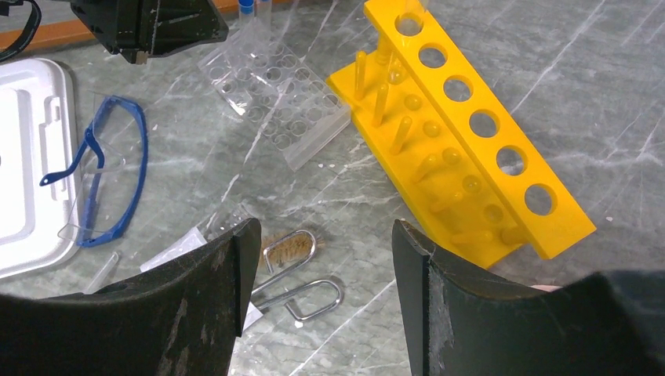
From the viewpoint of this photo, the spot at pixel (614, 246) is 307mm away.
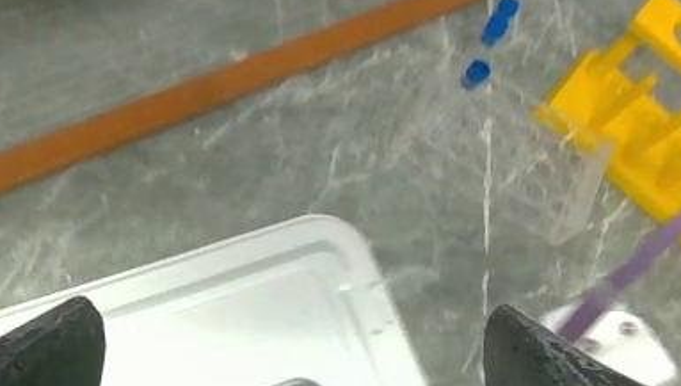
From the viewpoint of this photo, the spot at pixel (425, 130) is 530mm away.
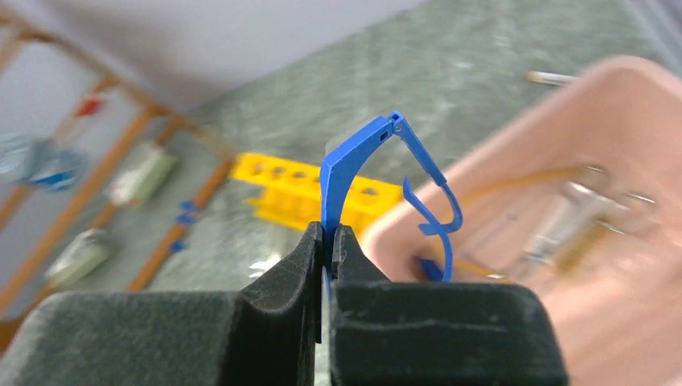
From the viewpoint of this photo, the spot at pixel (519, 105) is 450mm away.
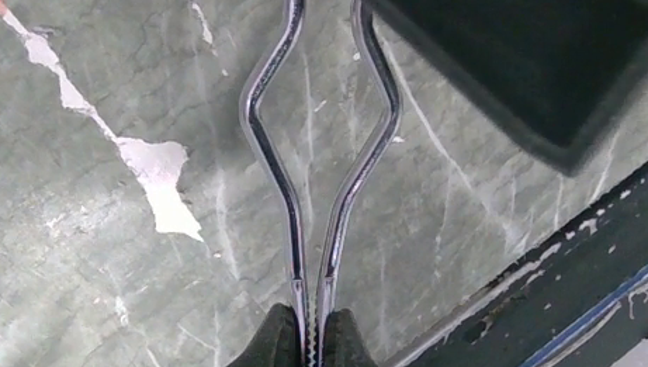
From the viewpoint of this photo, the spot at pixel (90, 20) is 149mm away.
